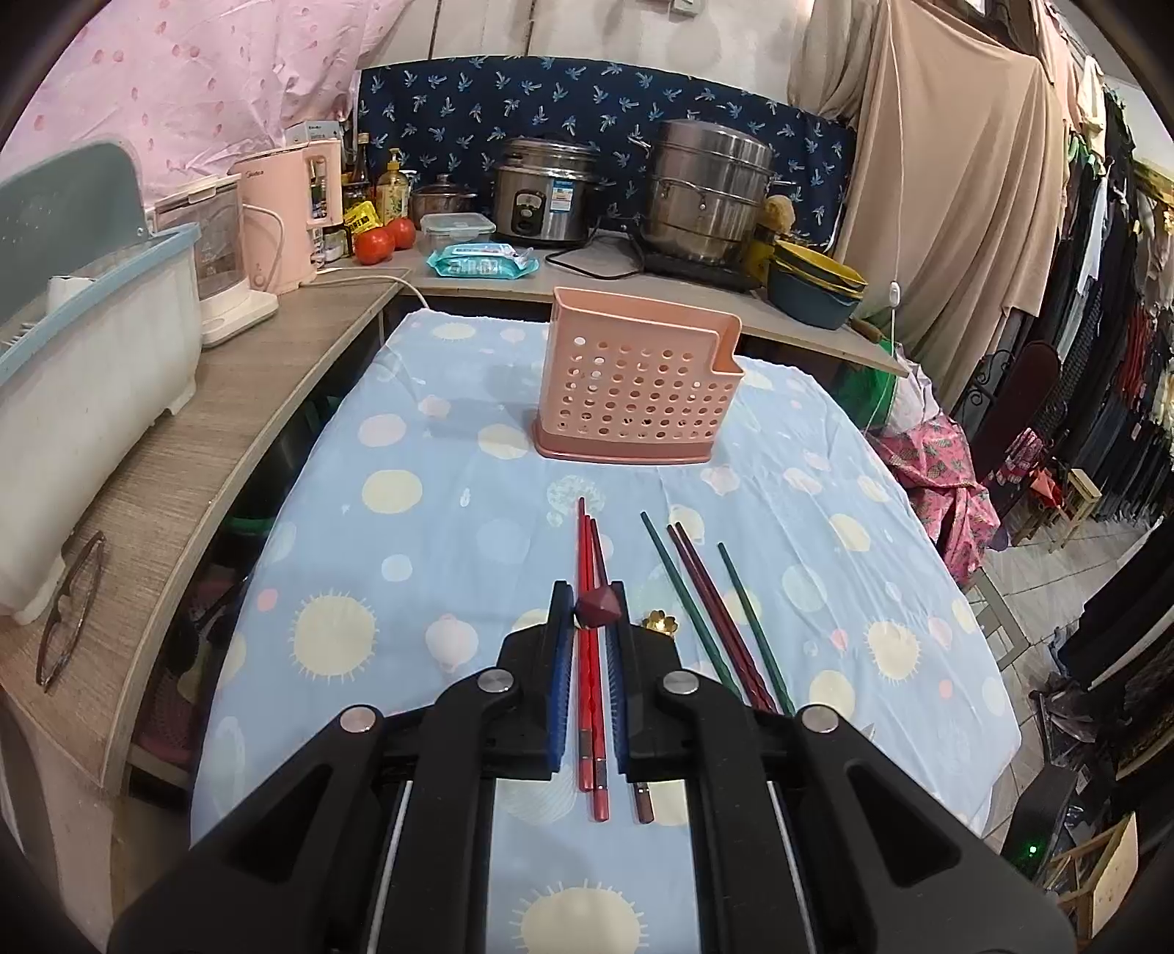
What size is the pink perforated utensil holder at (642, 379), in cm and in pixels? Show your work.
True size ≈ 15.8 cm
Opposite edges: (629, 463), (653, 299)
Size in the image = √((653 − 629)² + (463 − 299)²) = 166 px
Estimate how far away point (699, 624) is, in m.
0.311
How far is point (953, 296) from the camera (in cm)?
100.5
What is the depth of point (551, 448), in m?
0.421
